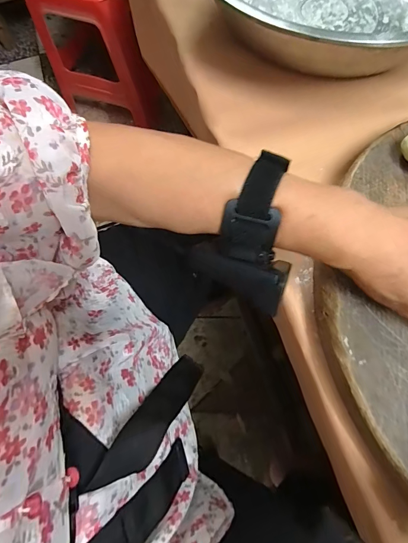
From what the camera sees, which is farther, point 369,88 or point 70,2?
point 70,2

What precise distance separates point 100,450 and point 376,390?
0.630ft

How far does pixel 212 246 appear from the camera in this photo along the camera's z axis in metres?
0.24

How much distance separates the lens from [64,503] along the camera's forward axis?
232 mm

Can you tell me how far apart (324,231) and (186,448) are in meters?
0.27

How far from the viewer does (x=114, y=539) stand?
0.28 metres

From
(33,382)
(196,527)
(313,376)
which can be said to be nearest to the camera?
(33,382)

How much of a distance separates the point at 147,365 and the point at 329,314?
18.9 cm

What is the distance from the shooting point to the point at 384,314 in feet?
0.85

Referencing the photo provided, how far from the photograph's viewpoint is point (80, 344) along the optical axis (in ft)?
0.99

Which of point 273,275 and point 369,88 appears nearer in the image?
point 273,275

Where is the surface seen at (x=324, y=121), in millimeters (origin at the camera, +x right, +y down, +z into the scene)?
(130, -163, 332)

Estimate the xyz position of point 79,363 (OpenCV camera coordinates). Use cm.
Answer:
(-9.4, 6.1, 29.2)

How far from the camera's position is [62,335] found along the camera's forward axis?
29.9 cm

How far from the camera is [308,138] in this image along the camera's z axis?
1.102 feet

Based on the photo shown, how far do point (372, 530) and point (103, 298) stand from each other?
0.900ft

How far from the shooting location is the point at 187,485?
14.28 inches

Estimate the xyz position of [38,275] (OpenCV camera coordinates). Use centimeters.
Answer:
(-9.8, -0.3, 21.5)

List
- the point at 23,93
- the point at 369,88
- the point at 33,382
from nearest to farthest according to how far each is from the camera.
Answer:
the point at 23,93 < the point at 33,382 < the point at 369,88

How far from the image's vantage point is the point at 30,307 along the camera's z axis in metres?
0.22

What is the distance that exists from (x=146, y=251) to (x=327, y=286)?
27.4 cm

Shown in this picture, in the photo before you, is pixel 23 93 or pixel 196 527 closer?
pixel 23 93

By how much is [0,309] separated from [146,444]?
0.510 feet
